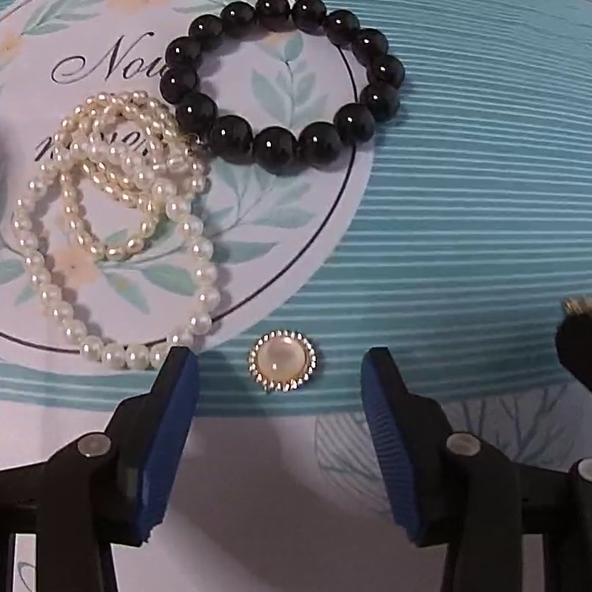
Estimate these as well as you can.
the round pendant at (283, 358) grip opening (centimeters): 1.9
